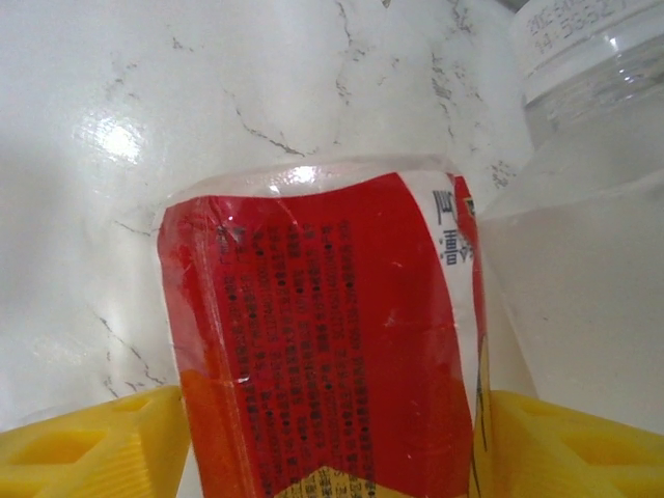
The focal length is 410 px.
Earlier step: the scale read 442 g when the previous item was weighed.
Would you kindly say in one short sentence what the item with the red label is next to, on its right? The red-labelled item is next to a clear bottle.
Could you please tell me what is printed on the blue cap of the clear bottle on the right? The cap is white, with printed digits.
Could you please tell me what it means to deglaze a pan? Loosening browned bits with liquid.
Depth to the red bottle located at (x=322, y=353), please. 6.4 cm
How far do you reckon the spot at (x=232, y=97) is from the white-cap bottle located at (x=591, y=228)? 10.8 cm
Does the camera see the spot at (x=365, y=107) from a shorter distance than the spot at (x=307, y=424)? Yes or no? no
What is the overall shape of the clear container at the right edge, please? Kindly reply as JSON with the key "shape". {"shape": "bottle-shaped"}
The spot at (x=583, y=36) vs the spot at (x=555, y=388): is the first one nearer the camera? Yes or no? yes
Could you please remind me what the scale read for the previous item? The scale read 442 g for the previous item.
